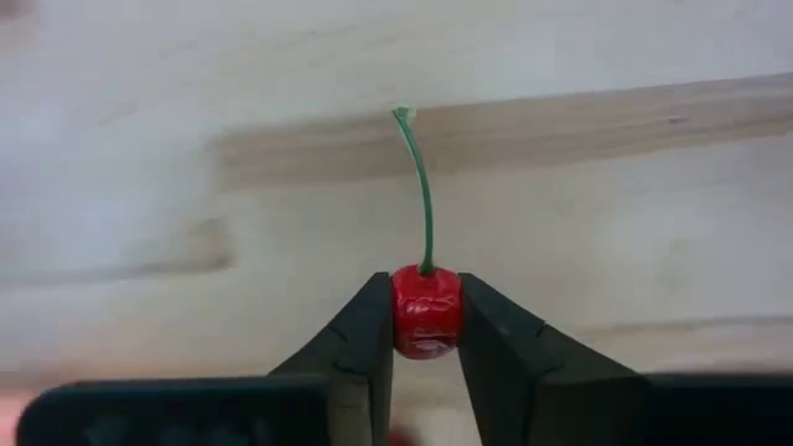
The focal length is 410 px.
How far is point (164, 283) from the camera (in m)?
0.13
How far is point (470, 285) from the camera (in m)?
0.10
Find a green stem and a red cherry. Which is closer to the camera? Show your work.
Green stem: pixel (403, 113), depth ≈ 11.5 cm
Red cherry: pixel (428, 299), depth ≈ 9.5 cm
Compare the depths: 9.5 < 11.5
Closer: red cherry
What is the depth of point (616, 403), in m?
0.04
